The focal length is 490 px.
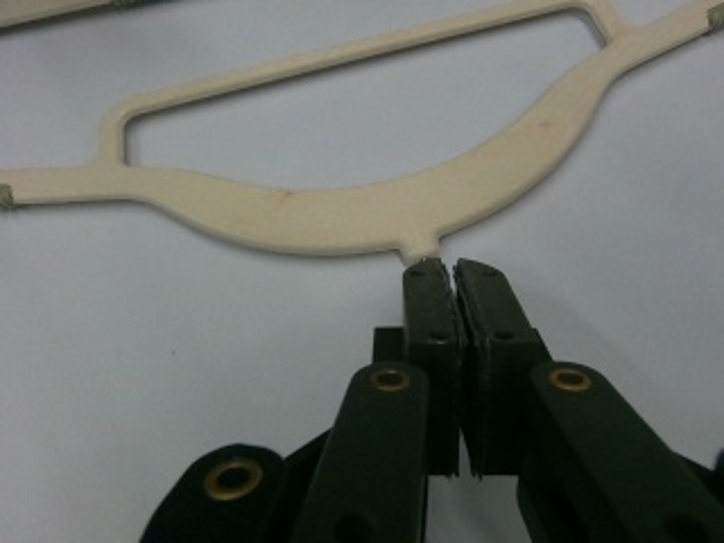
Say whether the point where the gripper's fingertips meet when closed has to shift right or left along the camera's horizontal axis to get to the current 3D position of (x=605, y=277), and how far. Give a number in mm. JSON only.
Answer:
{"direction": "right", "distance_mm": 38}

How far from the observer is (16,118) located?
0.159 metres

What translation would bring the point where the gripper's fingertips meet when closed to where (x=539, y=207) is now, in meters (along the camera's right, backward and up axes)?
(0.025, -0.009, 0.023)

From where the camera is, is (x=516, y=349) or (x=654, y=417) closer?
(x=516, y=349)

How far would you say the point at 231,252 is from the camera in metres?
0.128

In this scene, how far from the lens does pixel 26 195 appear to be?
140 mm

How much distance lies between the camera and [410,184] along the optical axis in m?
0.110

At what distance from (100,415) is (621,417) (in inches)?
4.21

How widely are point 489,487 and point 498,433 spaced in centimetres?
2.6

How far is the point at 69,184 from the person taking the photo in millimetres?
139

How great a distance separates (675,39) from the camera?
0.444ft

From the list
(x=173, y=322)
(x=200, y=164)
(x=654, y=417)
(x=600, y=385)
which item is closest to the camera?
(x=600, y=385)

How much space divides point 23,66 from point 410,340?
0.551 ft

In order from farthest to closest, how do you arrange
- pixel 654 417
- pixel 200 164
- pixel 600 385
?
pixel 200 164
pixel 654 417
pixel 600 385

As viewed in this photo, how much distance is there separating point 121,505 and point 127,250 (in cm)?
6.1

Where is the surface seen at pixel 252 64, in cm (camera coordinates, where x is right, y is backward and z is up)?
(-3.3, -15.4, 6.4)

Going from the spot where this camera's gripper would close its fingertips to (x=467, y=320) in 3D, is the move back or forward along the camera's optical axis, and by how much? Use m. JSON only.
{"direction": "back", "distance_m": 0.029}

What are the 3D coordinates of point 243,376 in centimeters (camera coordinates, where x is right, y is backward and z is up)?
(-2.2, -9.5, -2.0)

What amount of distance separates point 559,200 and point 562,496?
3.12 inches

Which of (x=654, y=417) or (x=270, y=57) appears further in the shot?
(x=270, y=57)

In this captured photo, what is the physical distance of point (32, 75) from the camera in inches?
6.55

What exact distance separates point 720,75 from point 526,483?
5.15 inches

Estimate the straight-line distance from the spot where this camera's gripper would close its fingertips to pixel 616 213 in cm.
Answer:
4.9

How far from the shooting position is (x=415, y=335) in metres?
0.076

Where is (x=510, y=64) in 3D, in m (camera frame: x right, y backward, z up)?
(0.044, -0.142, 0.062)

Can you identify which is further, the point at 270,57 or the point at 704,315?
the point at 270,57

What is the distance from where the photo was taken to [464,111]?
0.137 metres
